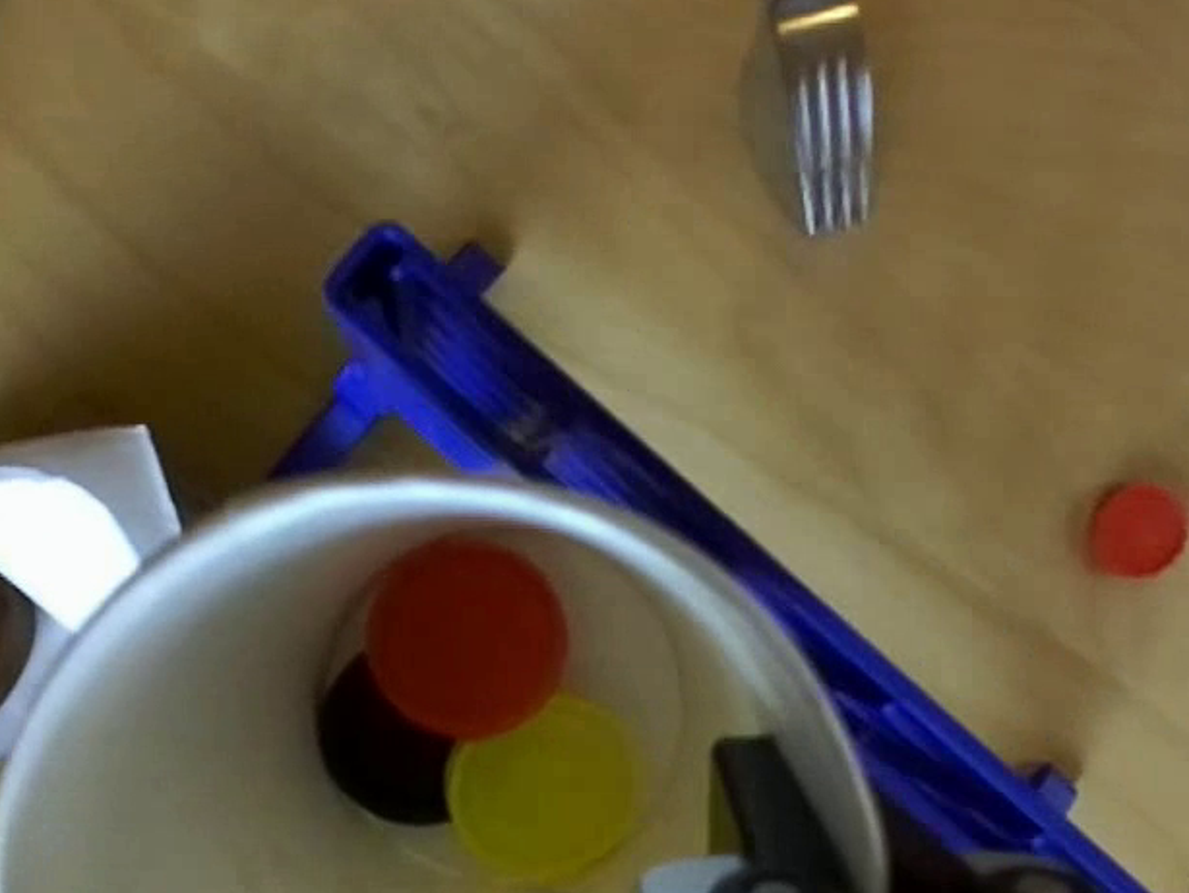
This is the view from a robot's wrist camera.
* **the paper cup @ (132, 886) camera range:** 178 millimeters
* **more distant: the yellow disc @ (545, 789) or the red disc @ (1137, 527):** the red disc
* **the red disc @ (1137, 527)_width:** 34 millimeters
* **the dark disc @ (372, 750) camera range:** 227 millimeters
